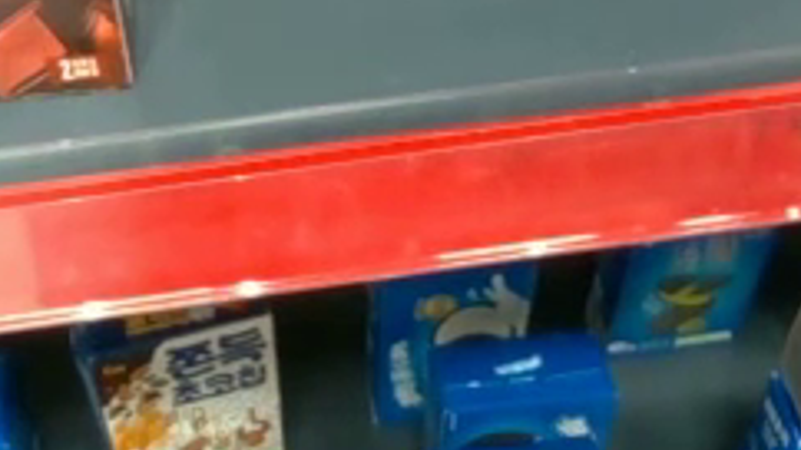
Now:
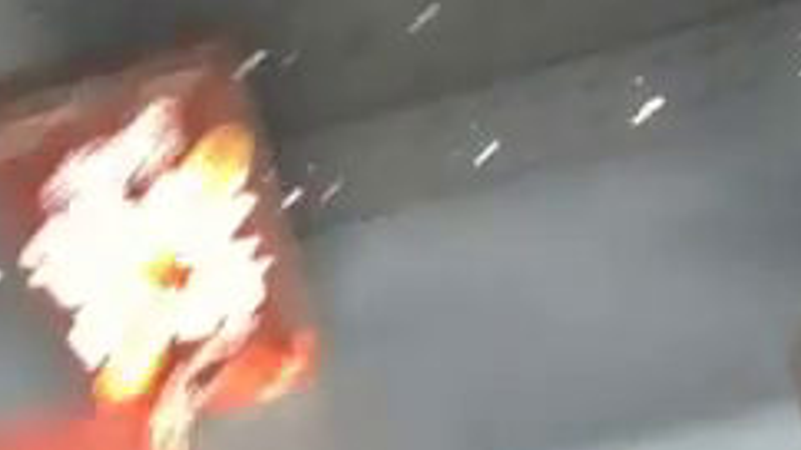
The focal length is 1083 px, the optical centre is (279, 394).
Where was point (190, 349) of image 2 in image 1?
out of view
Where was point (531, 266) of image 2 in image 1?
out of view
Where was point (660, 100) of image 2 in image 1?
out of view
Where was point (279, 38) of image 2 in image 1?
out of view
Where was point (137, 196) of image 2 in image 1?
out of view
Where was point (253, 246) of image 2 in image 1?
out of view
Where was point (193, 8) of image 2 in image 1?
out of view
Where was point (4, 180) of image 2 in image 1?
out of view
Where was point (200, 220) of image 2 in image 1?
out of view
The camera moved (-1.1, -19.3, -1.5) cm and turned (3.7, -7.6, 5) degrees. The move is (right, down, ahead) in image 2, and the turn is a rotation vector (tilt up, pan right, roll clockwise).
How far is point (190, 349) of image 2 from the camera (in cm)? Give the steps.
In image 1: out of view, so can't triangulate
Estimated depth ~ 41.6 cm
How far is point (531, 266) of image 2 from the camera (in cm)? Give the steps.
In image 1: out of view, so can't triangulate
Estimated depth ~ 46.4 cm
